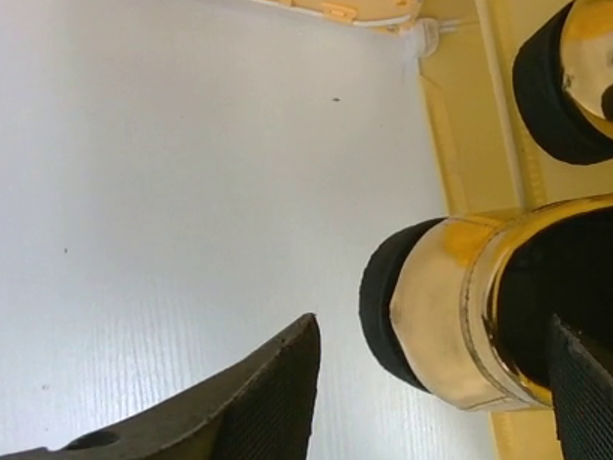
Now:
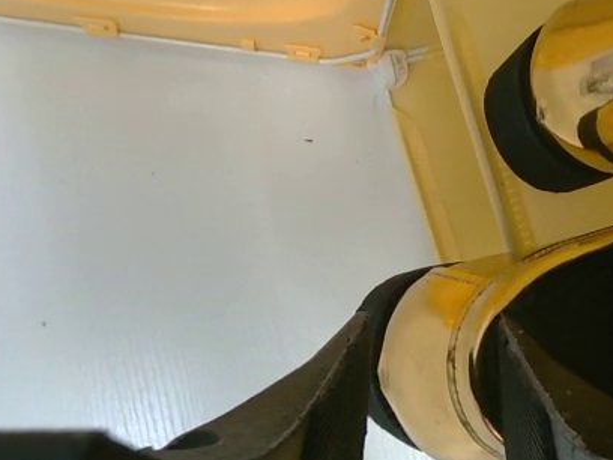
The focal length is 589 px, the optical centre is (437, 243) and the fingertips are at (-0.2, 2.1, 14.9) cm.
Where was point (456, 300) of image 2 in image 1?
[471, 242]
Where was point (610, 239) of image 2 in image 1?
out of view
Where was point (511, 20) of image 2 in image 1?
out of view
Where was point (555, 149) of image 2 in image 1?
[577, 118]
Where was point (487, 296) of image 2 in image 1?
[501, 239]
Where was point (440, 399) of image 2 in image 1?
[451, 333]
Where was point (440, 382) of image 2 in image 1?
[452, 318]
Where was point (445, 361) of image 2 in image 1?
[458, 298]
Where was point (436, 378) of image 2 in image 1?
[448, 314]
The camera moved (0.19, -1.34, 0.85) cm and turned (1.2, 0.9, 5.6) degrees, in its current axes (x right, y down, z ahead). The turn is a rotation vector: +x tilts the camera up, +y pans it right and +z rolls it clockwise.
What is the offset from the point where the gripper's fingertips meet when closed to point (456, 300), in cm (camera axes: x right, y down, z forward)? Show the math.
Match in image 1: (471, 242)
Lens distortion: small
Without the rotation = (471, 242) rotated by (-1.2, -0.9, -5.6) degrees = (462, 251)
Parallax in y = 251 - 300 = -49 px
Pixels from centre = 251 - 243 = 8 px
Depth = (focal length × move down - pixels from centre × move ahead) / parallax = (589 × (-1.34) - 8 × 0.85) / (-49) = (-789.26 - 6.8) / (-49) = -796.06 / (-49) = 16.2 cm
Right of the camera = (x - centre x) × depth / focal length = (456 - 437) × 16.2 / 589 = 0.5 cm
Down from the camera = (y - centre y) × depth / focal length = (300 - 243) × 16.2 / 589 = 1.6 cm
From the fingertips = (right, down, depth) - fingertips = (0.5, 1.6, 16.2) - (-0.2, 2.1, 14.9) = (0.7, -0.5, 1.3) cm
Between the fingers? maybe
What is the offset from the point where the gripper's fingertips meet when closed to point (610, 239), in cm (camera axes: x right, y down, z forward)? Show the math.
Match in image 1: out of view, so can't triangulate
Depth by eye ≈ 17.9 cm
Right of the camera = (x - centre x) × depth / focal length = (610 - 437) × 17.9 / 589 = 5.3 cm
Down from the camera = (y - centre y) × depth / focal length = (239 - 243) × 17.9 / 589 = -0.1 cm
From the fingertips = (right, down, depth) - fingertips = (5.3, -0.1, 17.9) - (-0.2, 2.1, 14.9) = (5.5, -2.2, 3.0) cm
Between the fingers? no
